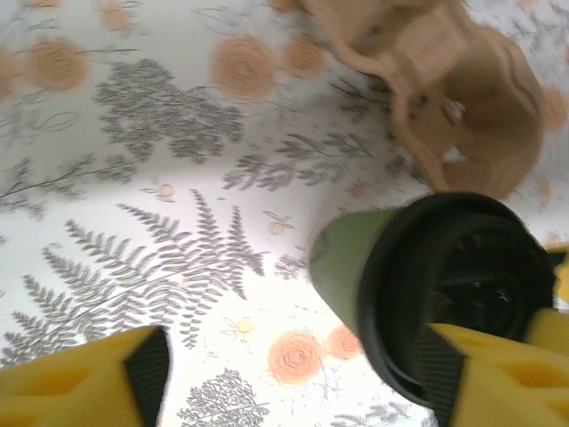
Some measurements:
To extend this photo's scene beyond the green cup, continuing away from the gripper, should I add canvas on the left or right edge? right
If the gripper needs to retreat from the green cup, does it go left or right from the camera's viewpoint? left
Dragging the brown pulp carrier tray @ x=471, y=76 to the left in the image: toward the centre or away from the centre? toward the centre
